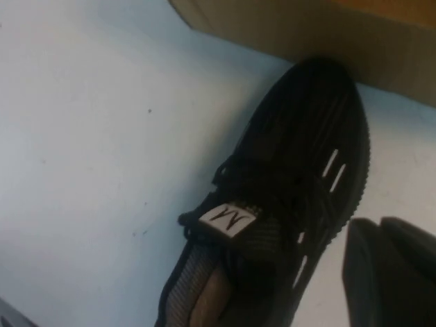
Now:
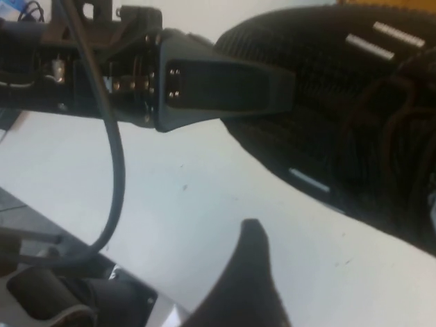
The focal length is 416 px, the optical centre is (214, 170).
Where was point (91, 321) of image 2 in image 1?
out of view
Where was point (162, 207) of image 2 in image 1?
out of view
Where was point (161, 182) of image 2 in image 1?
out of view
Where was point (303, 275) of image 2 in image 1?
[99, 248]
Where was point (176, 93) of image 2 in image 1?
out of view
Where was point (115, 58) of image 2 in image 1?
moved
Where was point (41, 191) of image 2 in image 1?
out of view
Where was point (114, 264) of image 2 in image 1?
out of view
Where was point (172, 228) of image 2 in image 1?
out of view
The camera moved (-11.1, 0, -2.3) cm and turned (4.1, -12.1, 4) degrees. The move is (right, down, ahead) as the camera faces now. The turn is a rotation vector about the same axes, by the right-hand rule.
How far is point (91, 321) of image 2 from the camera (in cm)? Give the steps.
In image 1: out of view, so can't triangulate
Depth ≈ 42.2 cm
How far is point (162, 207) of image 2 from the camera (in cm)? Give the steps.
In image 1: out of view, so can't triangulate
Depth ≈ 55.2 cm
